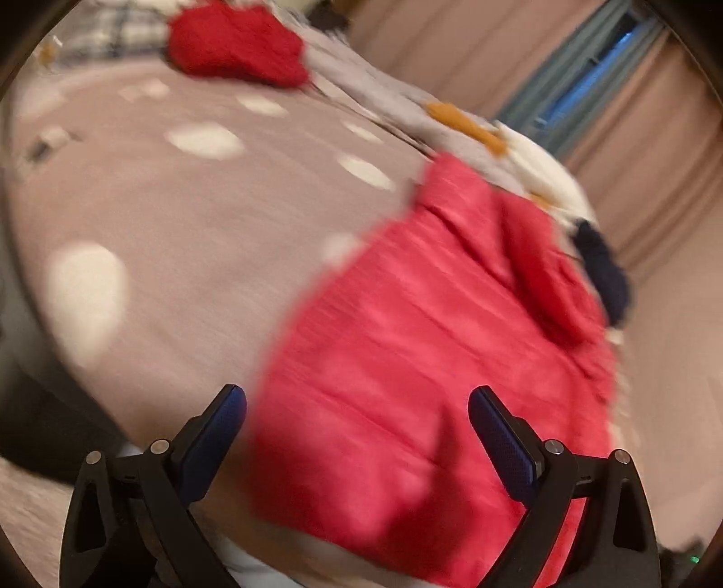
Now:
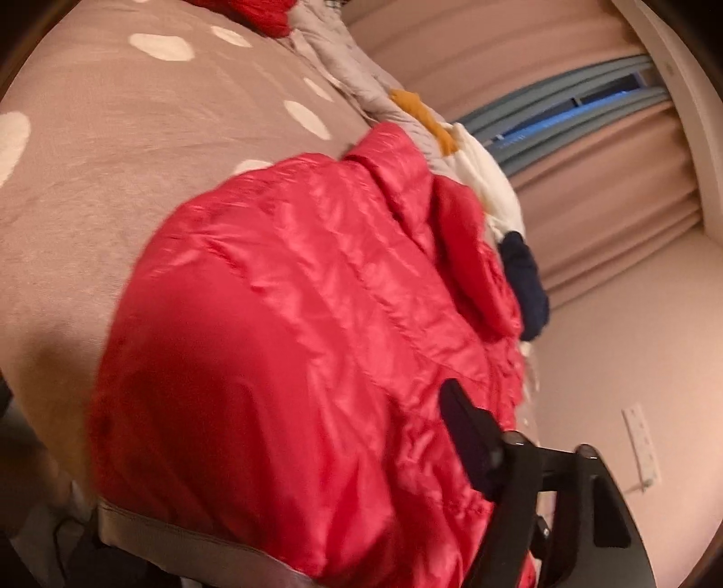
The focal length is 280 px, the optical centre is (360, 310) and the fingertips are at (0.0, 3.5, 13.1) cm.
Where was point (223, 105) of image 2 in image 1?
[290, 188]
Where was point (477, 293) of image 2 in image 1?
[555, 312]
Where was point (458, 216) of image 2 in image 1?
[528, 242]
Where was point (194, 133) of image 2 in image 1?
[277, 229]
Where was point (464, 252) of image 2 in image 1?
[538, 277]
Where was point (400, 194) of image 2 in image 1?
[472, 233]
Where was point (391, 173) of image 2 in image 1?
[460, 214]
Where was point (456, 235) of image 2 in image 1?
[528, 263]
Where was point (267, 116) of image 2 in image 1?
[332, 184]
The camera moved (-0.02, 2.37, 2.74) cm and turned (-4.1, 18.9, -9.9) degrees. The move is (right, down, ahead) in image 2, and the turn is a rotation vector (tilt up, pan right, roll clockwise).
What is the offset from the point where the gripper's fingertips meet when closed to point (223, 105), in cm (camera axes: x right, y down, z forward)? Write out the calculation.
Match in image 1: (290, 188)
Lens distortion: too large to triangulate
Depth ≈ 14.4 cm
Right of the camera ≈ -9.9 cm
Down from the camera ≈ -14.9 cm
From the fingertips = (right, down, depth) - fingertips = (-9.9, -14.9, 14.4) - (0.0, 3.5, 13.1) = (-9.9, -18.4, 1.3) cm
Is that point where the fingertips would close? no
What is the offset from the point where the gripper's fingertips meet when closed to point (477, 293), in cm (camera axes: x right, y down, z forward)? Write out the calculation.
Match in image 1: (555, 312)
Lens distortion: too large to triangulate
Depth ≈ 26.3 cm
Right of the camera ≈ 11.8 cm
Down from the camera ≈ -1.6 cm
From the fingertips = (right, down, depth) - fingertips = (11.8, -1.6, 26.3) - (0.0, 3.5, 13.1) = (11.8, -5.1, 13.2) cm
Is that point where the fingertips would close? no
